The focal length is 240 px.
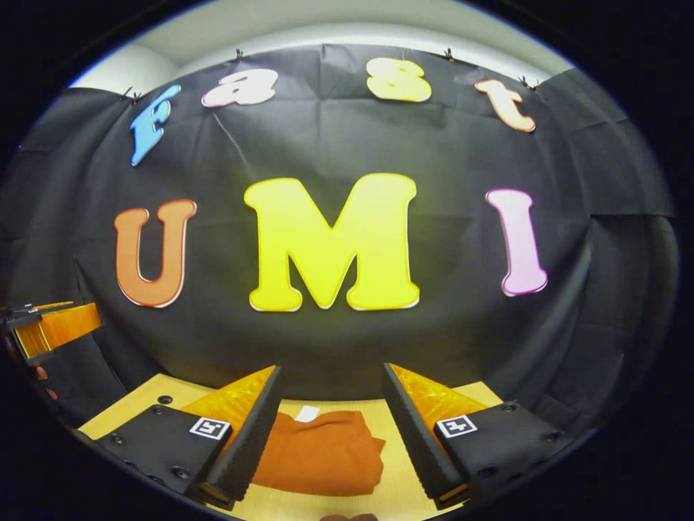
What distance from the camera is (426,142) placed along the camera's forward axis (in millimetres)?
236

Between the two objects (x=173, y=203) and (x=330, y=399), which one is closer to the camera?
(x=173, y=203)

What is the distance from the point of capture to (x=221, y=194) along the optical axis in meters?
0.236

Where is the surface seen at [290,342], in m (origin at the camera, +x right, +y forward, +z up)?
(-0.067, 0.256, -0.112)

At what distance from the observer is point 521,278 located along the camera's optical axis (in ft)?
0.833

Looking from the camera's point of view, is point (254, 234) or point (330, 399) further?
point (330, 399)

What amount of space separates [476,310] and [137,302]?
0.485 meters

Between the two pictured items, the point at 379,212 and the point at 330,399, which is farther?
the point at 330,399

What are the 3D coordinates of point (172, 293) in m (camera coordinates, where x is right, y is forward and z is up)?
(-0.232, 0.242, -0.049)

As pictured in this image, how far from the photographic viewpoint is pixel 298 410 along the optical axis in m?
0.262

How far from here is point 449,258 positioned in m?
0.247

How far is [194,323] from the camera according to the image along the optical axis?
9.69 inches

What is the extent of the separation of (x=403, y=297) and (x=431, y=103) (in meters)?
0.302

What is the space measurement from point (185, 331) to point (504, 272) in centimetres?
43.8

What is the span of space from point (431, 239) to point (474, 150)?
156mm

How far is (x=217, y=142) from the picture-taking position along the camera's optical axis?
0.231m

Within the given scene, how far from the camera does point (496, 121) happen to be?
0.233 meters

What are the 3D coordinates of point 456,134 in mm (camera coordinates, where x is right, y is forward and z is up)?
(146, 236, 187)

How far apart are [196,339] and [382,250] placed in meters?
0.278

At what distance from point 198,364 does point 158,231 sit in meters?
0.228

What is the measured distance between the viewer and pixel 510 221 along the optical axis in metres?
0.245
